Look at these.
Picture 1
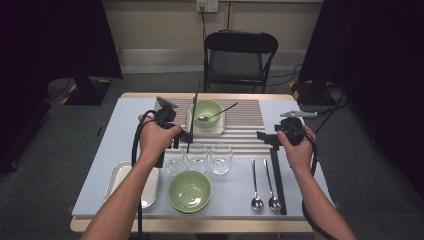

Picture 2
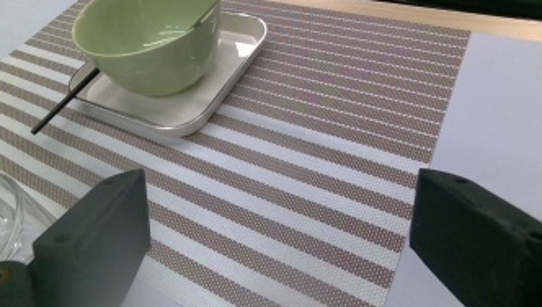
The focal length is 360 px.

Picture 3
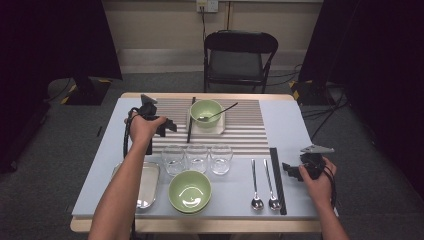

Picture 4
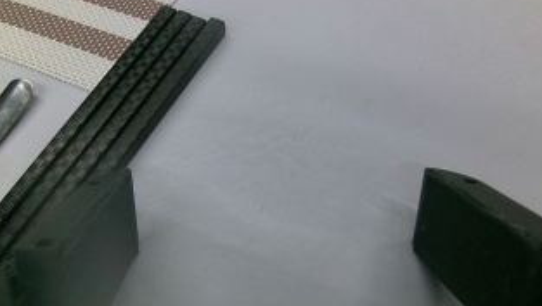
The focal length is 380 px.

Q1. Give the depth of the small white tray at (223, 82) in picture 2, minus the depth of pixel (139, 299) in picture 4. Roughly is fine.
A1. 217 millimetres

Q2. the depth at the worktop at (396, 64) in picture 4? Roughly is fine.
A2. 139 millimetres

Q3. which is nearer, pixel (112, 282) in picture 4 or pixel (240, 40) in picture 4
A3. pixel (112, 282) in picture 4

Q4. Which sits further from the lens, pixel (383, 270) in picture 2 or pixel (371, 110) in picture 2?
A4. pixel (371, 110) in picture 2

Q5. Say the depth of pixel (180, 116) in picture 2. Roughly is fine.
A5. 288 millimetres

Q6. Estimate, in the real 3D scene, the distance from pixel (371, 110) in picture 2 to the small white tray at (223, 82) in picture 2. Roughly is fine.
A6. 126 millimetres

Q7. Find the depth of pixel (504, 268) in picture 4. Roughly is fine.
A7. 66 millimetres

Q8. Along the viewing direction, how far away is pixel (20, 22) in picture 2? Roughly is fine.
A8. 437 millimetres

